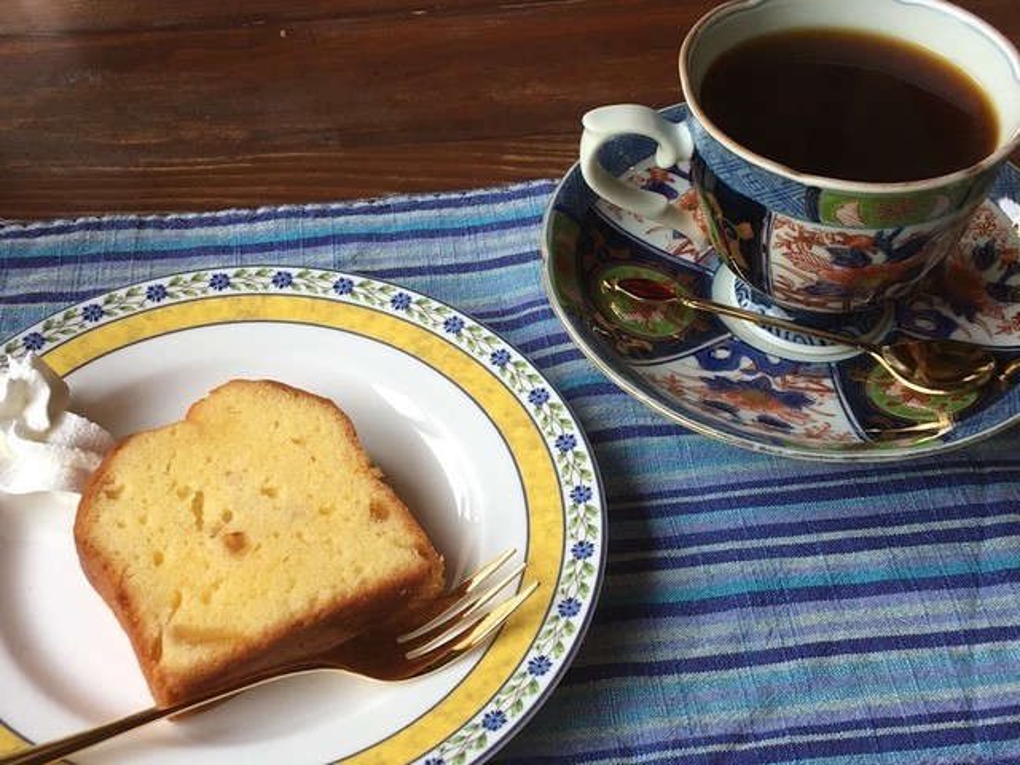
**Judging by the image, how wide do you think the slice of pound cake is (centimeters)?**
About 8.0 cm.

**Width across the teacup handle at (663, 156), please. Give it in centimeters.**
About 2.9 cm.

**What would the black coffee measure tip to tip (centimeters)?**
About 7.6 cm.

**How long do you think the teacup handle at (663, 156) is (centimeters)?**
About 4.4 cm.

